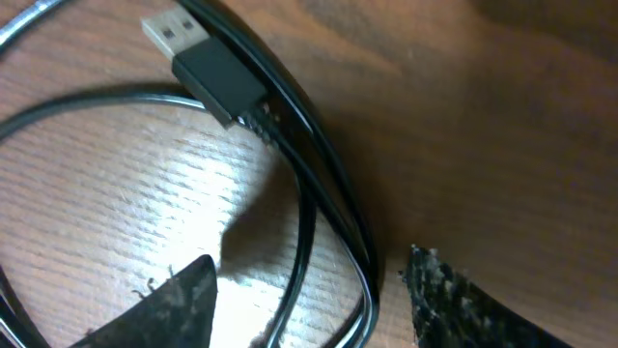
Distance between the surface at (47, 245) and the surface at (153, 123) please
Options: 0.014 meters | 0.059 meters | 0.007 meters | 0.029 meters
0.059 meters
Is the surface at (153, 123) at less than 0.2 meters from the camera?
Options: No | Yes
Yes
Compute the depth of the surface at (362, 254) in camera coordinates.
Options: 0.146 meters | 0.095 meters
0.095 meters
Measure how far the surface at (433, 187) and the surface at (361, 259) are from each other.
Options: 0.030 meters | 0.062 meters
0.030 meters
